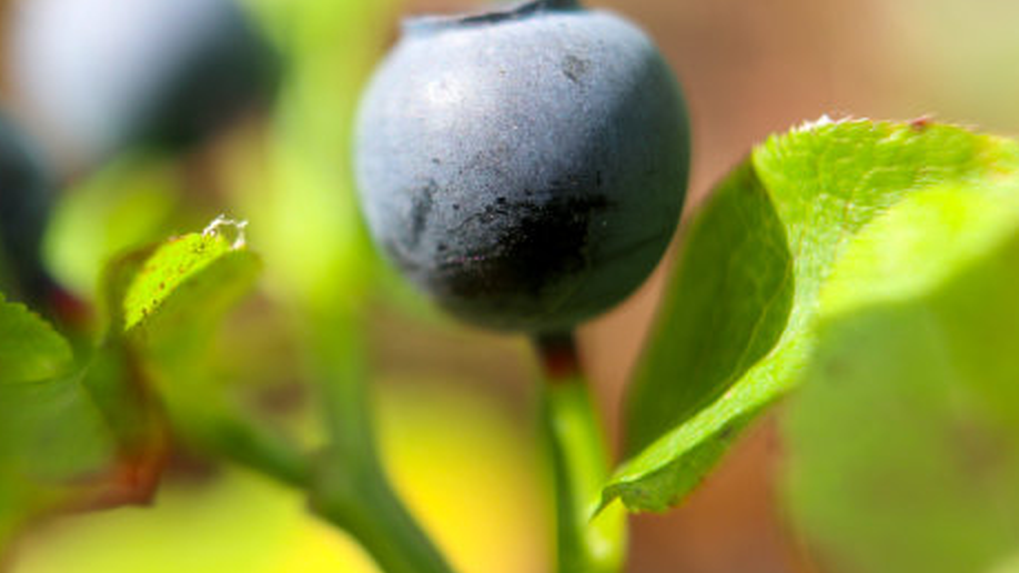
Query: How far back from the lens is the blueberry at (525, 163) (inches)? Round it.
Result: 2 in.
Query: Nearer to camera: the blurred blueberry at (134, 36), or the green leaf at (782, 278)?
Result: The green leaf.
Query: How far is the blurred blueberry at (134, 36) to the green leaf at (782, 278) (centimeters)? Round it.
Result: 3 cm.
